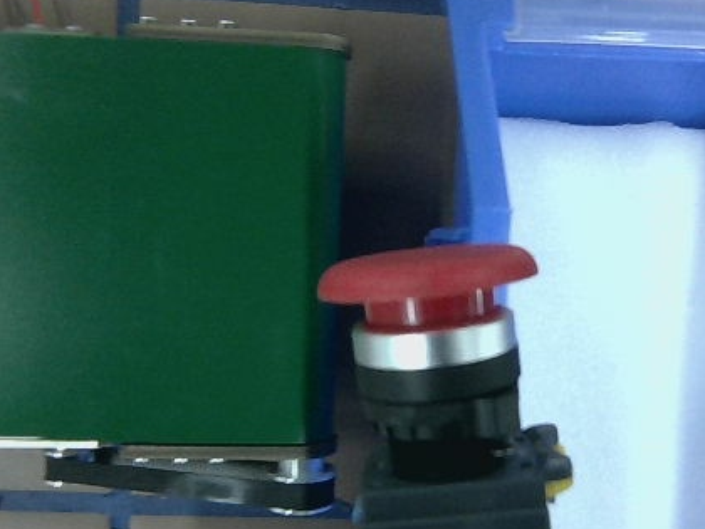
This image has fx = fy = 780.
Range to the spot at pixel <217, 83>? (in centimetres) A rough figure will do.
30 centimetres

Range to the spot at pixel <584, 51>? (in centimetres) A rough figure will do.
30 centimetres

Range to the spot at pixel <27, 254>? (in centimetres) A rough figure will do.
30 centimetres

